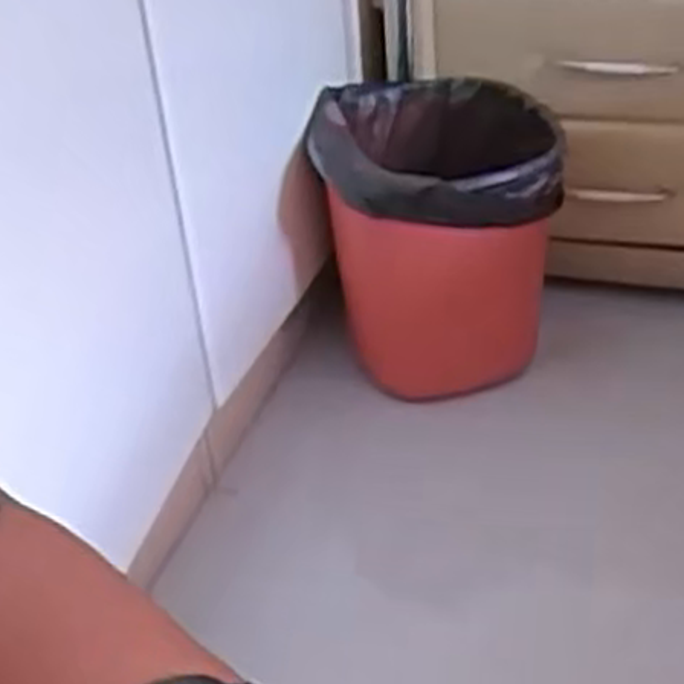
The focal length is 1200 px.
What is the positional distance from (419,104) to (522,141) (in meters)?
0.138

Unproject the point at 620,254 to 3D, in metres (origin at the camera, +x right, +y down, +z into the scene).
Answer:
(0.356, -0.112, 1.510)

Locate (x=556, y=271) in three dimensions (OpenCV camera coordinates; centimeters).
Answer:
(28.4, -9.4, 156.9)

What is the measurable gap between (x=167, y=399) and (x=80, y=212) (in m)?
0.228

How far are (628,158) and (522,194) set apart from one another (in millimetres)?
264

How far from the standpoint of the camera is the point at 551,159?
1267 mm

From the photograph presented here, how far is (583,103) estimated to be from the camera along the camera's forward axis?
1.458 metres

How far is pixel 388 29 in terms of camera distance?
1.574 meters

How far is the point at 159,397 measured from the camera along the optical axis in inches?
54.10

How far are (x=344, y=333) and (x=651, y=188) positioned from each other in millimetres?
421

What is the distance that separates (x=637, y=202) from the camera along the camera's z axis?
1452 mm

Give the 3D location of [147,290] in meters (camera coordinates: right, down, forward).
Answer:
(-0.214, -0.056, 1.339)

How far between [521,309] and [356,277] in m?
0.195

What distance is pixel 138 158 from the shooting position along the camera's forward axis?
1.251 m

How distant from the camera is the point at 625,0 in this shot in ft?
4.625

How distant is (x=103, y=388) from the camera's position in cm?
141.8

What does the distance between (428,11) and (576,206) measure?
0.309m

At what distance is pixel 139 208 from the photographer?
1.286 m
